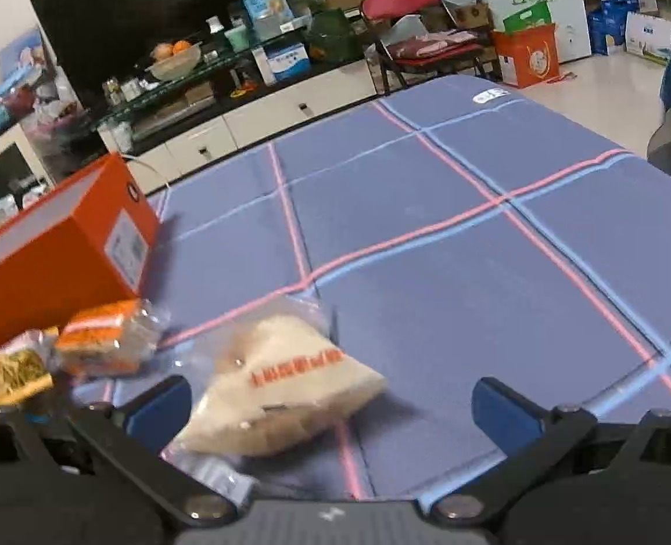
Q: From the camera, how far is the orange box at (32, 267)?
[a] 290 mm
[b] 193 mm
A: a
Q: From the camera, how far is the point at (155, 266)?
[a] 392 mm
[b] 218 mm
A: a
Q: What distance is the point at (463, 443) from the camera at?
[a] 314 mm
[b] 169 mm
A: b
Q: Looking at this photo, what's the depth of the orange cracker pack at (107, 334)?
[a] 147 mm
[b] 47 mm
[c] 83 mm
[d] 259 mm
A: d
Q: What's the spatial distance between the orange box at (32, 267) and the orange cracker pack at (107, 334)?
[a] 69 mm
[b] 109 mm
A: b
